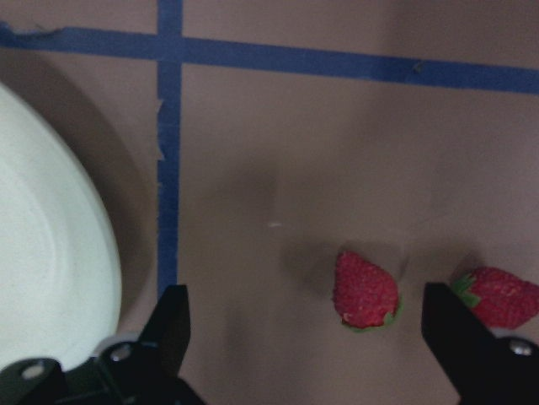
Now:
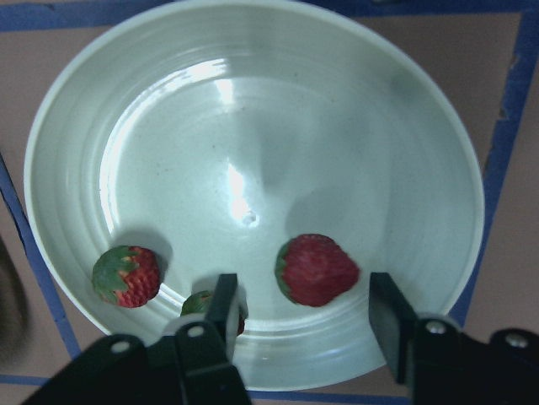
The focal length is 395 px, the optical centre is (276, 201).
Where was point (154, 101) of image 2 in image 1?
out of view
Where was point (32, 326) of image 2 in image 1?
out of view
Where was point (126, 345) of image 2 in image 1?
on the gripper
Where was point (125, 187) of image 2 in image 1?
out of view
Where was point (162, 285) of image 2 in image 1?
out of view
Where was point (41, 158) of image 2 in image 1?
out of view
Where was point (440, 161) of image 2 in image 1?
[79, 193]
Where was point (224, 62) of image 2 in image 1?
out of view
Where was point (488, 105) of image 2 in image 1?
[142, 144]
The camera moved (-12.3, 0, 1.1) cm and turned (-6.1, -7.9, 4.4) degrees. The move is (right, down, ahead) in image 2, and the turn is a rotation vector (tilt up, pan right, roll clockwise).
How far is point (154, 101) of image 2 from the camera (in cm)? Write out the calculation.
Match in image 1: out of view, so can't triangulate
Depth ≈ 16.1 cm
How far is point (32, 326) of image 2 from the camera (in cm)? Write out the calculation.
Match in image 1: out of view, so can't triangulate
Depth ≈ 25.2 cm
